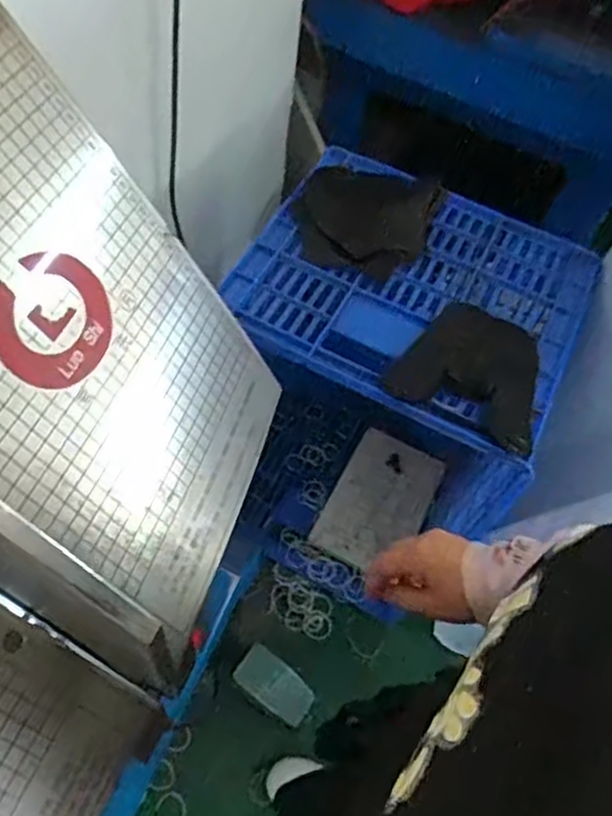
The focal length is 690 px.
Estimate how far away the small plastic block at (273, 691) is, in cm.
122.2
